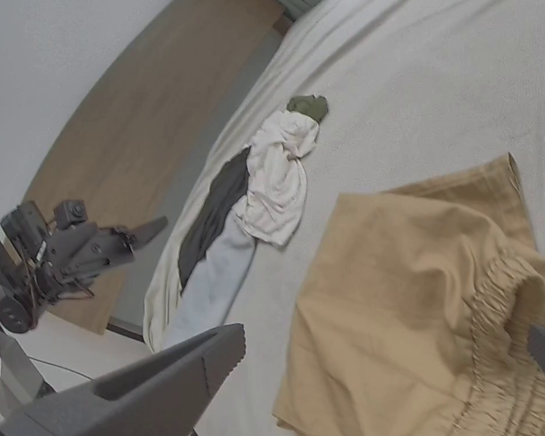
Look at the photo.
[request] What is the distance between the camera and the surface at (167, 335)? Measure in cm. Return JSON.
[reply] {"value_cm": 59.2}
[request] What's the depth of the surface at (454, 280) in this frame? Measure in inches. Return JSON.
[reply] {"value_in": 7.0}
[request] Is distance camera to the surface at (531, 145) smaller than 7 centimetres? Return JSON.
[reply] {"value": false}
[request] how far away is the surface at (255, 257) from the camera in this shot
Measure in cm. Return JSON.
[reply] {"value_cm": 51.7}
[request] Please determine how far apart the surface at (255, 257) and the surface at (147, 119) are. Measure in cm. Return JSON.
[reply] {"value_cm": 76.0}
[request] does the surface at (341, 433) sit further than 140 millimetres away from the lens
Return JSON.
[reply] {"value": true}
